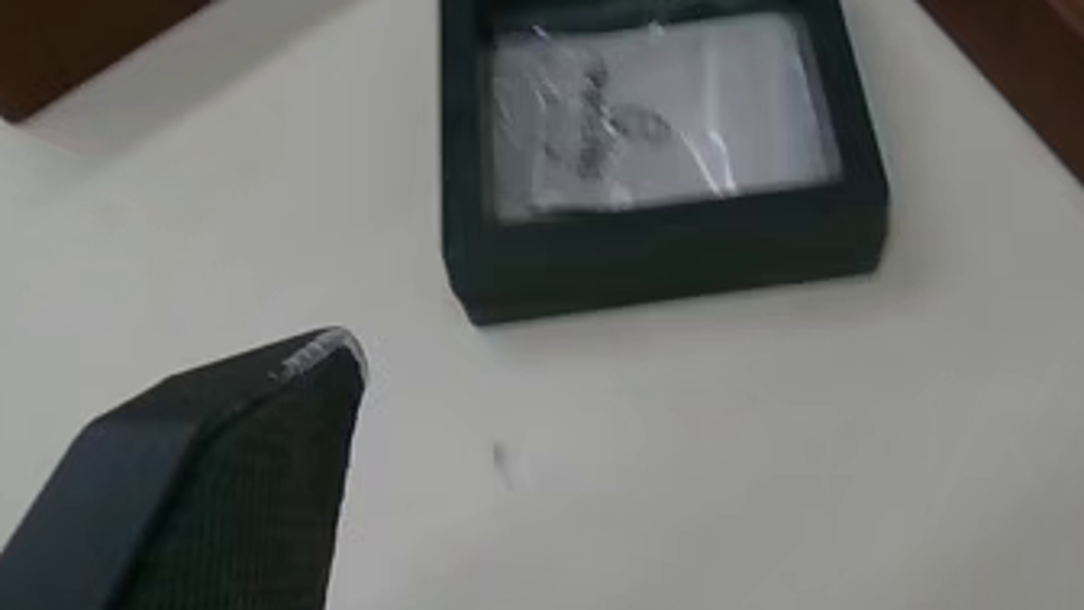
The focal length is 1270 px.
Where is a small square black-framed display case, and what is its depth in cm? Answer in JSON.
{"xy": [540, 17], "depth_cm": 22.1}
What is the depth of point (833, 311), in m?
0.193
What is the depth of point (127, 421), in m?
0.071
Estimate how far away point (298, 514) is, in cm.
8.5
